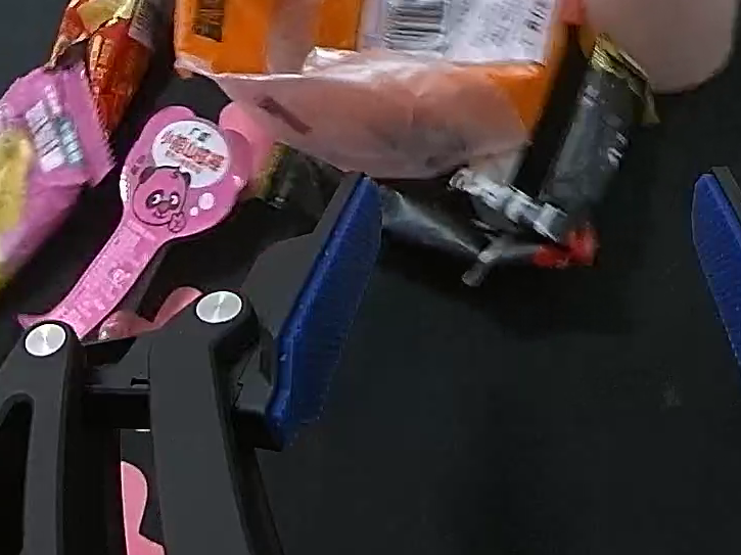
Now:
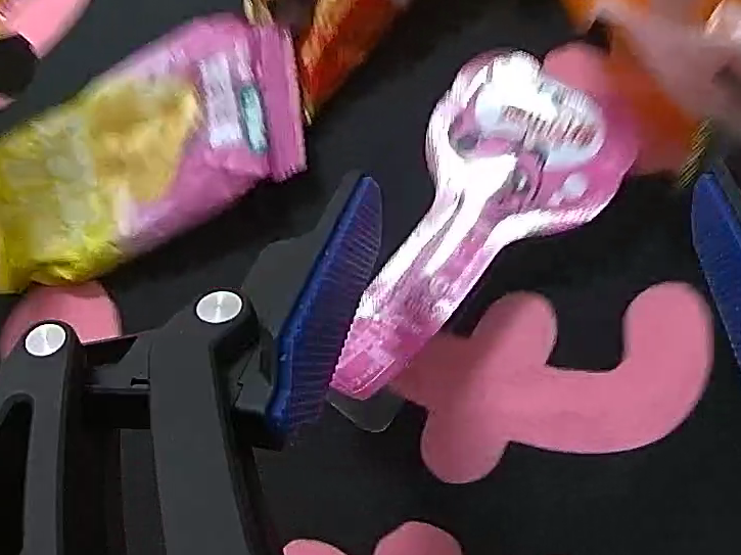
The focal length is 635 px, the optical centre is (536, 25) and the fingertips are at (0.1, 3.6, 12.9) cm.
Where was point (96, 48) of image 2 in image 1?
out of view
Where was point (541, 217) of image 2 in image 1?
[184, 225]
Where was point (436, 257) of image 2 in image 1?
[119, 258]
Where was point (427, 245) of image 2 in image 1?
[114, 249]
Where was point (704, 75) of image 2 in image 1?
[260, 107]
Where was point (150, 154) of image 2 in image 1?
[4, 193]
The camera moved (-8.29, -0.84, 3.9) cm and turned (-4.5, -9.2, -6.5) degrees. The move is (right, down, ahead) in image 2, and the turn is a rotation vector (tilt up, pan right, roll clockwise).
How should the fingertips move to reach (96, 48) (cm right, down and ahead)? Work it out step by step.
In image 1: out of view, so can't triangulate
Estimated depth: about 22.0 cm
Right of the camera: about -18.5 cm
Down from the camera: about 1.0 cm
Offset = (right, down, depth) - fingertips = (-18.5, 1.0, 22.0) - (0.1, 3.6, 12.9) = (-18.6, -2.6, 9.1) cm
Would the fingertips close on that exact spot? no
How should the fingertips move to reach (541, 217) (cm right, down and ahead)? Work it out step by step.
In image 1: (184, 225)
Lens distortion: too large to triangulate
Estimated depth: about 13.8 cm
Right of the camera = (x - centre x) * depth / focal length = (541 - 536) * 13.8 / 635 = 0.1 cm
Down from the camera = (y - centre y) * depth / focal length = (217 - 25) * 13.8 / 635 = 4.2 cm
Offset = (right, down, depth) - fingertips = (0.1, 4.2, 13.8) - (0.1, 3.6, 12.9) = (0.0, 0.6, 0.9) cm
Would the fingertips close on that exact spot? maybe
